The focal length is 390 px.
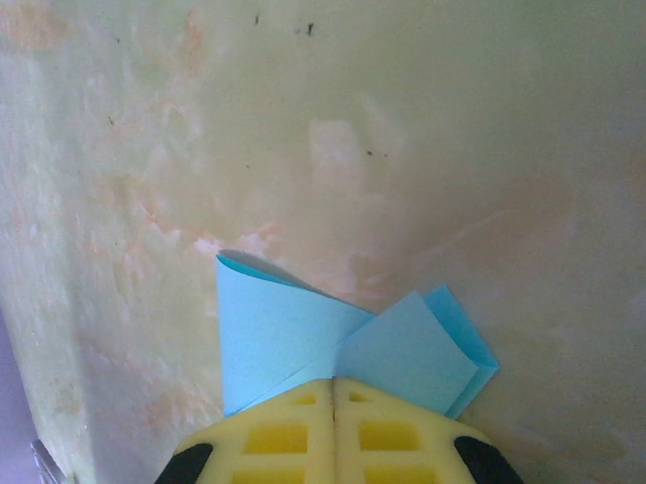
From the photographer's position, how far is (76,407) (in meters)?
0.310

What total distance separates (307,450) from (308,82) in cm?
6.9

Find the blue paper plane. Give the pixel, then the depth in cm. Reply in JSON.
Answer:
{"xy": [293, 344], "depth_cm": 10.0}

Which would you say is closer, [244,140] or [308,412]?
[308,412]

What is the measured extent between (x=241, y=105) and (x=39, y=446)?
0.678 meters

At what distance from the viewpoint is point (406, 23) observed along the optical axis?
0.211ft

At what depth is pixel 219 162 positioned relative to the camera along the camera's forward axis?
0.354 ft

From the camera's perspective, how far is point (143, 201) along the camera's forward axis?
5.73 inches

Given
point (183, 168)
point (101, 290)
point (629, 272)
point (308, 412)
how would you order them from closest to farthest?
point (629, 272)
point (308, 412)
point (183, 168)
point (101, 290)

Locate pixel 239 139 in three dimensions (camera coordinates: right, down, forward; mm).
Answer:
(-22, -26, 100)

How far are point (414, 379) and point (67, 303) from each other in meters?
0.261

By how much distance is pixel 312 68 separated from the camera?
0.079 m

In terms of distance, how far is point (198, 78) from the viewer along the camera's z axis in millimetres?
106

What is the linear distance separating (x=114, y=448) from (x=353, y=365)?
24.5 centimetres

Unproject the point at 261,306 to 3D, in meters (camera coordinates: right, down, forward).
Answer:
(-0.017, 0.017, 0.105)

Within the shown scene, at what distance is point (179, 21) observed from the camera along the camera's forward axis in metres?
0.107

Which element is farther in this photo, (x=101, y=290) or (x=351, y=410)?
(x=101, y=290)

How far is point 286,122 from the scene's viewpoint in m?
0.088
